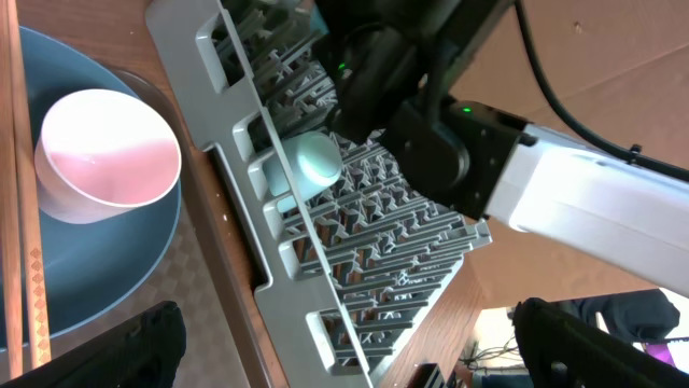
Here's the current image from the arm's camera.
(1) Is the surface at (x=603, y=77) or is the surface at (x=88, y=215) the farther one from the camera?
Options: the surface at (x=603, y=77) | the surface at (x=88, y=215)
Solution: the surface at (x=603, y=77)
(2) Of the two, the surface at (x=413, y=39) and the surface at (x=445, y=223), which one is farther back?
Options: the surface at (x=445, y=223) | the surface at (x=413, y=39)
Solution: the surface at (x=445, y=223)
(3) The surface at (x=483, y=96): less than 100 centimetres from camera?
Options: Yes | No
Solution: Yes
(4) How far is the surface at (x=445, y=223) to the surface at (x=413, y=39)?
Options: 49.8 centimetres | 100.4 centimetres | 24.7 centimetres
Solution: 49.8 centimetres
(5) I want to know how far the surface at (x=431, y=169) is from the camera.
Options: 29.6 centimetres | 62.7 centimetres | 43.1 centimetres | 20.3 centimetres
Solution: 20.3 centimetres
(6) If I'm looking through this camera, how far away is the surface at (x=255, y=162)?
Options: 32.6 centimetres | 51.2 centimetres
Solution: 32.6 centimetres
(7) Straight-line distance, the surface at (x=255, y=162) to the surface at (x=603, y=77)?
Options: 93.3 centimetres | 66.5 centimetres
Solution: 66.5 centimetres
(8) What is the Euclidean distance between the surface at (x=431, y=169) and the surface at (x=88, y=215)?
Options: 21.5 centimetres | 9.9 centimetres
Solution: 21.5 centimetres
